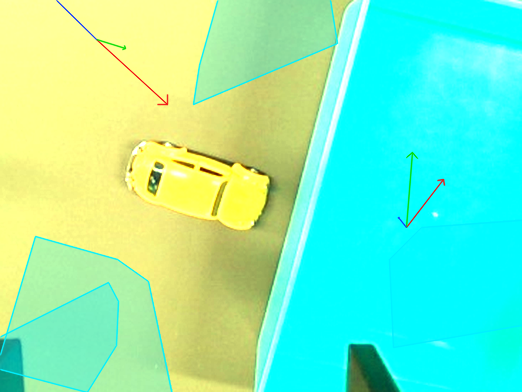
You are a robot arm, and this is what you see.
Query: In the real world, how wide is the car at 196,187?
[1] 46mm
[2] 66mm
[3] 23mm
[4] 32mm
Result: 1
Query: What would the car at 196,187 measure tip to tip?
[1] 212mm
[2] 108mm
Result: 2
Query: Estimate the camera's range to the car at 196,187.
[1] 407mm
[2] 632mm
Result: 1
